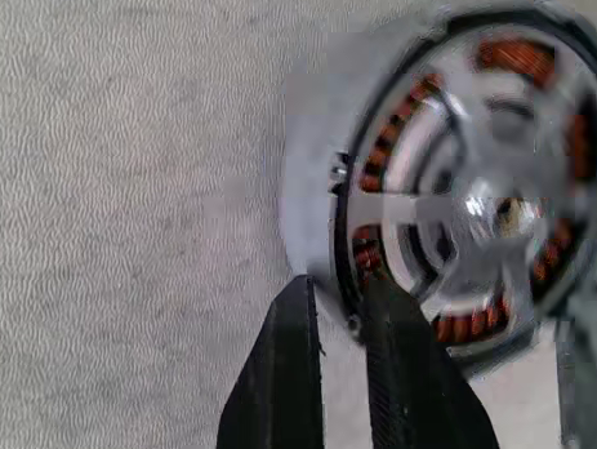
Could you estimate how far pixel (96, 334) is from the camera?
The camera is 11.7 centimeters from pixel (96, 334).
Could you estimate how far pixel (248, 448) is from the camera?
The camera is 6.4 centimeters from pixel (248, 448).
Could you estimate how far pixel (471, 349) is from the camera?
The camera is 11.0 centimeters from pixel (471, 349).
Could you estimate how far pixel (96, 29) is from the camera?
The camera is 10.5 centimeters from pixel (96, 29).
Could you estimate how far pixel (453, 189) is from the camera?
The camera is 10.2 centimeters from pixel (453, 189).
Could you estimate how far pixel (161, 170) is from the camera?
The camera is 11.7 centimeters from pixel (161, 170).
